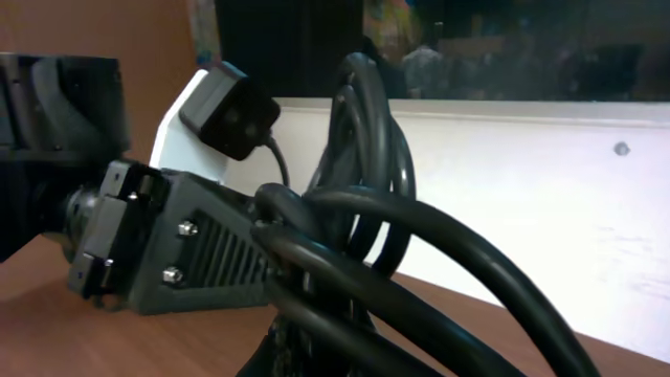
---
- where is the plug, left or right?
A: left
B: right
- A
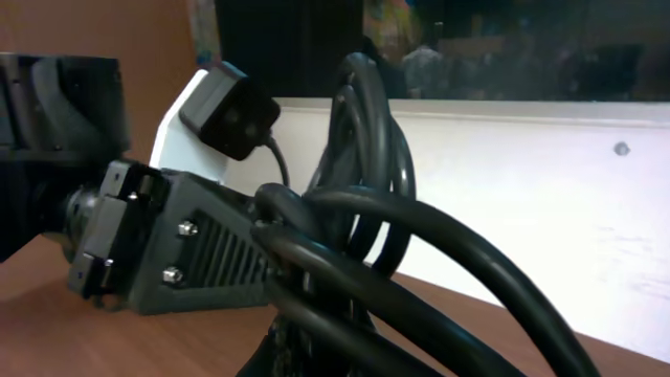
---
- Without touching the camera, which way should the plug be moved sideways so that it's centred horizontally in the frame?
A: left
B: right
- B
